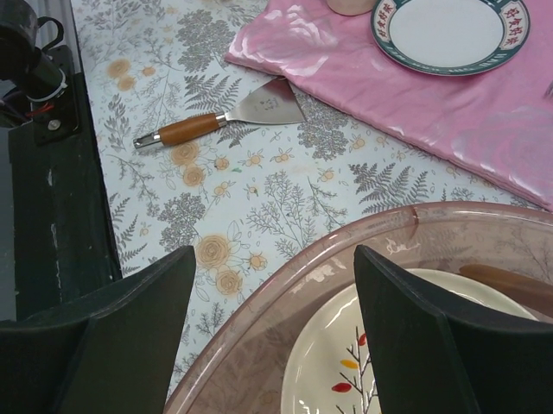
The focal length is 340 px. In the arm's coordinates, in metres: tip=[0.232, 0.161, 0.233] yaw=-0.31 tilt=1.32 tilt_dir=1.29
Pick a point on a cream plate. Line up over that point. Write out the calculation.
Cream plate: at (323, 383)
Going straight down, the gripper lands at: (286, 286)
Error right in the picture ≈ 0.019 m
Error up in the picture ≈ -0.054 m
Picture right, in the arm's axes = (cos(yaw), sin(yaw)) = (cos(-0.31), sin(-0.31)) = (0.952, -0.305)
Picture up, in the arm's axes = (-sin(yaw), cos(yaw)) = (0.305, 0.952)
Move = error right × picture right + error up × picture up = 0.019 × (0.952, -0.305) + (-0.054) × (0.305, 0.952) = (0.002, -0.057) m
Goal = tip + move = (0.232, 0.161) + (0.002, -0.057) = (0.234, 0.104) m
Length of the move = √(0.002² + (-0.057)²) = 0.057 m
Lined up before moving (within 0.02 m)? 0.057 ≥ 0.02, so no
